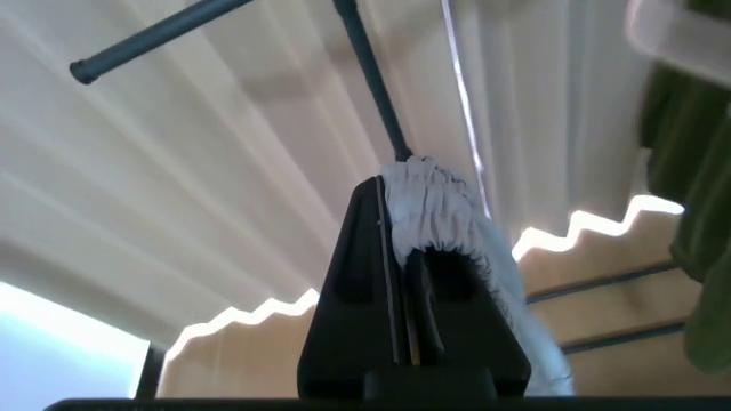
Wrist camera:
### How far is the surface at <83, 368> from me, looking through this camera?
I'd say 128.6 cm.

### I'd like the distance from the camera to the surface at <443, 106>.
I'd estimate 81.2 cm.

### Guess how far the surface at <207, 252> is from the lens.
I'd estimate 114.8 cm.

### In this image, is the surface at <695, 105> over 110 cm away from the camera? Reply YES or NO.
NO

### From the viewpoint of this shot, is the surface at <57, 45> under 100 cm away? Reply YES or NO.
YES

